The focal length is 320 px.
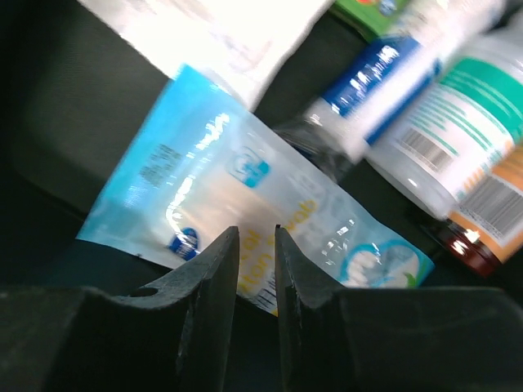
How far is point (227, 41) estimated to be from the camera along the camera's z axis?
122mm

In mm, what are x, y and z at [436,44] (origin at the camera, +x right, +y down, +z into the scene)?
(63, -56, 118)

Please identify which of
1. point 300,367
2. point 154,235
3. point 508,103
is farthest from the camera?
point 154,235

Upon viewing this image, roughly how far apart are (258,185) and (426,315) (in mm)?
119

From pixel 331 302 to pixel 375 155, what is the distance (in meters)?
0.109

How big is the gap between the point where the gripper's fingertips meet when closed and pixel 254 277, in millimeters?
23

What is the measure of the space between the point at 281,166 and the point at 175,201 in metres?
0.051

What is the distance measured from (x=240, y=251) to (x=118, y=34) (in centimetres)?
10.8

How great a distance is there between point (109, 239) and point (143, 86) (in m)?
0.072

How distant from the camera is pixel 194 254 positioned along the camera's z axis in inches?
5.93

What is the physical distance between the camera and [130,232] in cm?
15.0

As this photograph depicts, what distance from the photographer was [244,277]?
0.514 feet

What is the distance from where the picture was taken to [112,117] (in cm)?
14.4

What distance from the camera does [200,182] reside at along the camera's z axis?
0.473 ft

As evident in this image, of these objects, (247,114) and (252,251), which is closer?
(247,114)

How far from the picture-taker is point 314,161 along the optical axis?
0.147 metres

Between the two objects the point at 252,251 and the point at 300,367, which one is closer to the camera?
the point at 300,367

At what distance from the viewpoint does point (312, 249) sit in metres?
0.160

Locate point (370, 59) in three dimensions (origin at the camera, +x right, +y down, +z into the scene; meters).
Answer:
(0.040, -0.052, 0.124)

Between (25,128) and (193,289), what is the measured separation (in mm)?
122

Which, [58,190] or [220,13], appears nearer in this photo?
[220,13]

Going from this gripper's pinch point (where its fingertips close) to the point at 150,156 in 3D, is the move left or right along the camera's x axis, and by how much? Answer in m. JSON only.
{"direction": "left", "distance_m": 0.046}

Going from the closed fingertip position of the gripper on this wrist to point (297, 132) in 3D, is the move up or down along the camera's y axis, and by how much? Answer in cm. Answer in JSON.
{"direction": "up", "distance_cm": 4.5}

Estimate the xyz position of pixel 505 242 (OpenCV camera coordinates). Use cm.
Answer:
(10.5, 2.1, 14.1)

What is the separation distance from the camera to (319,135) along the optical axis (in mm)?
132

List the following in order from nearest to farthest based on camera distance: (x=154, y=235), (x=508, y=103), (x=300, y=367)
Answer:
1. (x=300, y=367)
2. (x=508, y=103)
3. (x=154, y=235)

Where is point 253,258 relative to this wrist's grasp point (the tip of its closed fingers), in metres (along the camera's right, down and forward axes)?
(-0.001, 0.013, 0.007)
